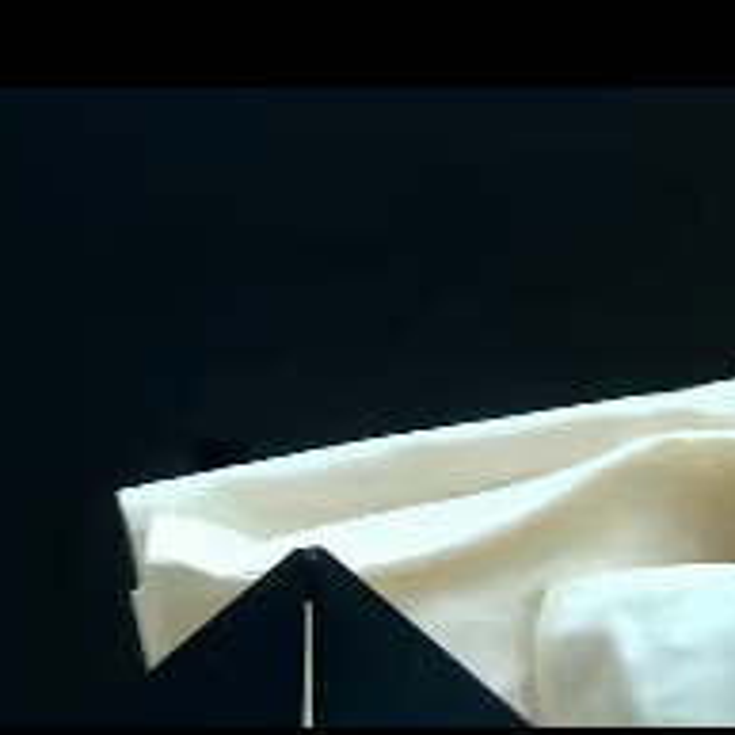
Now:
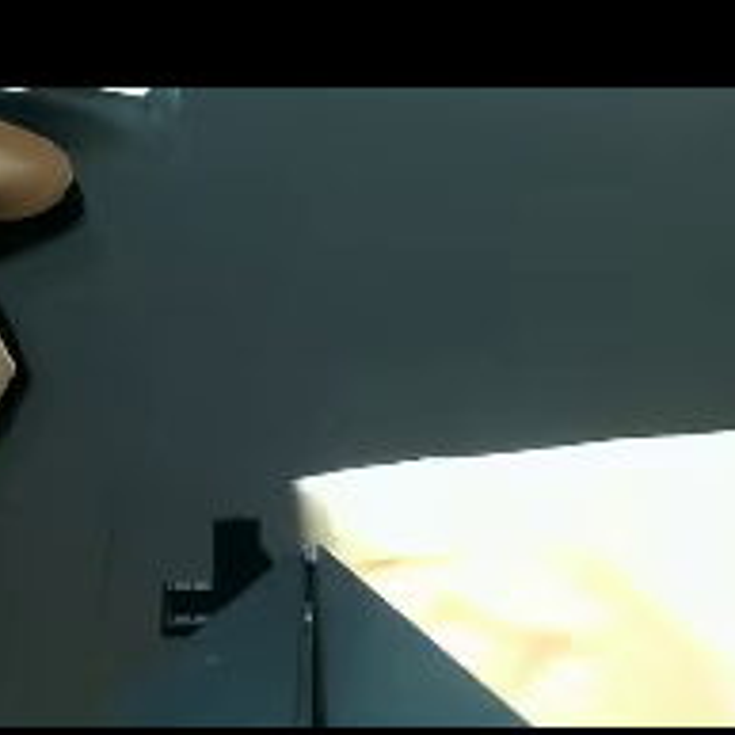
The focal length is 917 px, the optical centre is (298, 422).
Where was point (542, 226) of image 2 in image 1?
[423, 159]
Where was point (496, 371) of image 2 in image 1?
[385, 330]
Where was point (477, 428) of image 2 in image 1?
[369, 397]
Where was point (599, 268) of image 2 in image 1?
[491, 201]
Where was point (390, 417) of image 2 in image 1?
[270, 394]
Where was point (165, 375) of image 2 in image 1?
[13, 373]
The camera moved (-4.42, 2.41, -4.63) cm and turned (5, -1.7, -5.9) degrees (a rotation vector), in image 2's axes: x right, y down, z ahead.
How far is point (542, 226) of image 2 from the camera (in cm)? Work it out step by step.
Same point in image 1: (423, 159)
Lens distortion: small
Corrected for the turn = (423, 159) rotated by (-5, 1.7, 5.9) degrees = (470, 258)
Disparity in x = 470 - 542 = -72 px
Pixels from centre = 470 - 298 = 172 px
Depth = (focal length * move right - pixels from centre * move ahead) / disparity = (917 * (-4.42) - 172 * (-4.63)) / (-72) = (-4053.14 - (-796.36)) / (-72) = -3256.78 / (-72) = 45.2 cm
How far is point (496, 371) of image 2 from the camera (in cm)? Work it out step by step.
Same point in image 1: (385, 330)
Lens distortion: small
Corrected for the turn = (385, 330) rotated by (-5, 1.7, 5.9) degrees = (417, 421)
Disparity in x = 417 - 496 = -79 px
Pixels from centre = 417 - 298 = 119 px
Depth = (focal length * move right - pixels from centre * move ahead) / disparity = (917 * (-4.42) - 119 * (-4.63)) / (-79) = (-4053.14 - (-550.97)) / (-79) = -3502.17 / (-79) = 44.3 cm
